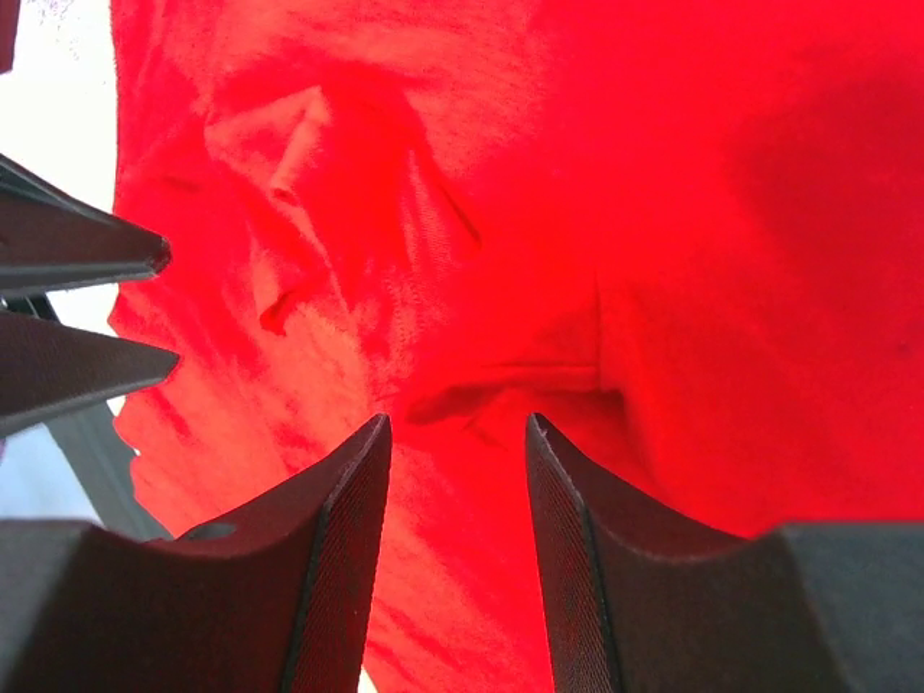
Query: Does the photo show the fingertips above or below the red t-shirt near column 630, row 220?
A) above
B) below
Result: B) below
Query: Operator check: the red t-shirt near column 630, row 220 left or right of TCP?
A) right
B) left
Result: A) right
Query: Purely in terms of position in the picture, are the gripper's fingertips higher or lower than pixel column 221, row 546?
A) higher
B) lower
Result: A) higher
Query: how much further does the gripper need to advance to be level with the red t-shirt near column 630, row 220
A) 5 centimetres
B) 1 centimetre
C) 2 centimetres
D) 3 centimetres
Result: D) 3 centimetres
